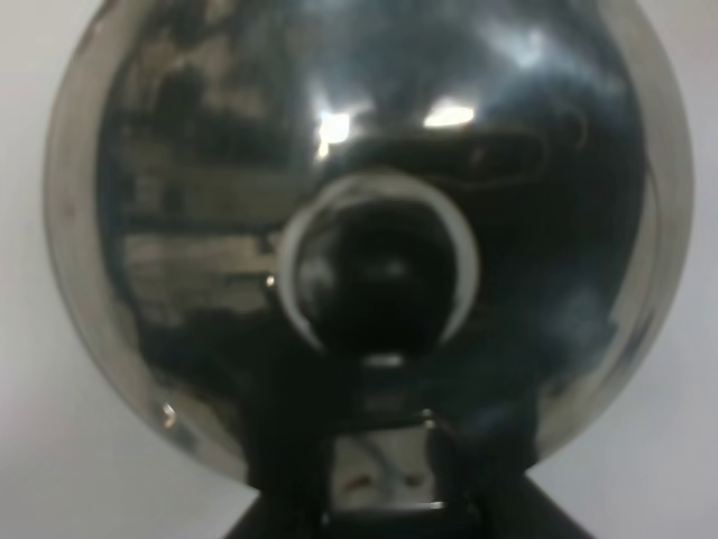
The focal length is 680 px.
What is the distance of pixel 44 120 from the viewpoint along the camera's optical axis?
17.5 centimetres

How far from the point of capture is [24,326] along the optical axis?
0.596ft

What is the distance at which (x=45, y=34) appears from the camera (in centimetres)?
17.1

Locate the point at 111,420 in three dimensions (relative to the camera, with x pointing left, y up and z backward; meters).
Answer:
(0.076, -0.045, -0.208)

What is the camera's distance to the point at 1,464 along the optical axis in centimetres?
18.5

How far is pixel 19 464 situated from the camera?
18.9 centimetres

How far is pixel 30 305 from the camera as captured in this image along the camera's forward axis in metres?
0.18

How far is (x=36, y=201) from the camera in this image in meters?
0.18

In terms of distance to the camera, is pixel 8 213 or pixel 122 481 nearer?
pixel 8 213

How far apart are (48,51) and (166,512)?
0.491 ft

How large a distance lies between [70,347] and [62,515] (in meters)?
0.05

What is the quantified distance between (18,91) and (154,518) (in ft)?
0.46

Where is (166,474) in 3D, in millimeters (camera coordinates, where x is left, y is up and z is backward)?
(65, -68, -229)

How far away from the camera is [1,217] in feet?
0.56

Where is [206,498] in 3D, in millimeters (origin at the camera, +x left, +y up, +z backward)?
(55, -81, -246)

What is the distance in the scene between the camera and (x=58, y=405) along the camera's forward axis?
19.4 cm

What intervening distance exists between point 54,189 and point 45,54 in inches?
1.31

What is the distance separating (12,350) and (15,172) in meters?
0.05

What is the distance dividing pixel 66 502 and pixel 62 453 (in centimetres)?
1.6
